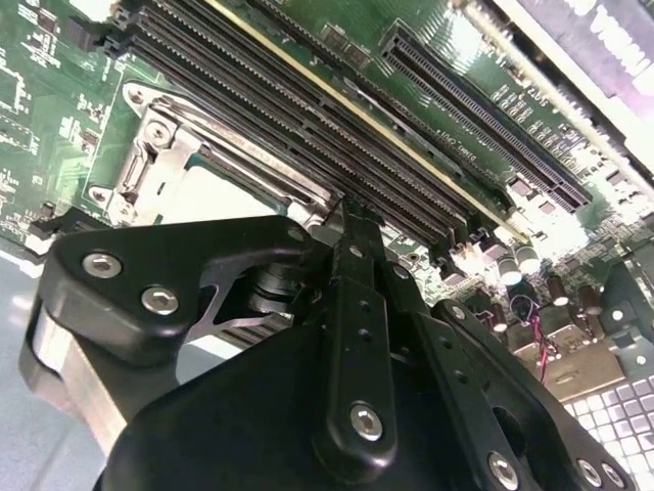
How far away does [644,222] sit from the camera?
0.153 meters

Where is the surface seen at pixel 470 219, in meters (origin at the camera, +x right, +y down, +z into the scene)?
(0.055, -0.009, 0.153)

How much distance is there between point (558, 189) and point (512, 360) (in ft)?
0.219

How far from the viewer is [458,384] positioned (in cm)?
7.9

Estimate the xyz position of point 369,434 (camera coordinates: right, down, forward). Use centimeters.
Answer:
(0.7, 2.9, 6.1)

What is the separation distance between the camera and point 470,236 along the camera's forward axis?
0.150 metres

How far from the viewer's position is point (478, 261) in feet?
0.501

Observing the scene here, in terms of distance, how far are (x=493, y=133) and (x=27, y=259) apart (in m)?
0.203

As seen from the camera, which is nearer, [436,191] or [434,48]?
[434,48]

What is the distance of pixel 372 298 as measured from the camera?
95mm

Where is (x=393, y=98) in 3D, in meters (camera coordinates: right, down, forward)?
(0.023, -0.048, 0.133)

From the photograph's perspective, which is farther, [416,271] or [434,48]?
[416,271]

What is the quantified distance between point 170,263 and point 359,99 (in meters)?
0.078

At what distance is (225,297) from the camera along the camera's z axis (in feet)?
0.326

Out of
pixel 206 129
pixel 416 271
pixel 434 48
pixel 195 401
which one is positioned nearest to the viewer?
pixel 195 401

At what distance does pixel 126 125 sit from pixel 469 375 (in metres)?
0.144

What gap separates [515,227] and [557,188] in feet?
0.064

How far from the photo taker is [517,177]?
147 mm

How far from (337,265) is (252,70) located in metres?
0.070

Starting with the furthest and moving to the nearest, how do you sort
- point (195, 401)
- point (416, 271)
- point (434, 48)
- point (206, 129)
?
point (416, 271)
point (206, 129)
point (434, 48)
point (195, 401)

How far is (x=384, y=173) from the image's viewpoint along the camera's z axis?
0.148 meters

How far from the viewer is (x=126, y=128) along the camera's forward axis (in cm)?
15.2

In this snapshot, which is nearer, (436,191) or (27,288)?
(436,191)
